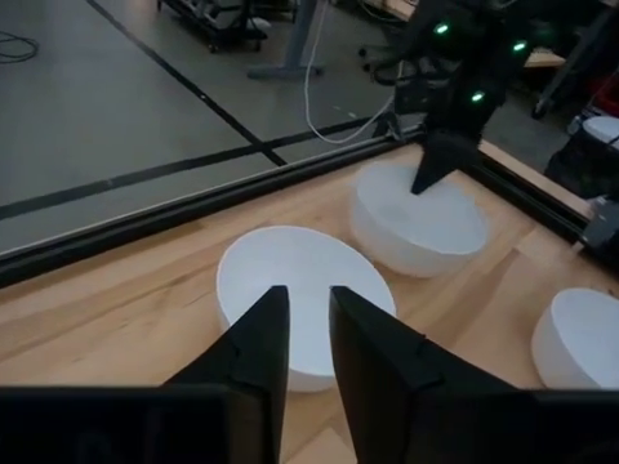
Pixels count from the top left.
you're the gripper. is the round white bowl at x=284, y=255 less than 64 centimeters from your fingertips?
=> Yes.
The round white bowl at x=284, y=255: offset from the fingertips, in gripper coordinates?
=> 0.1 centimeters to the left / 10.2 centimeters down / 28.0 centimeters forward.
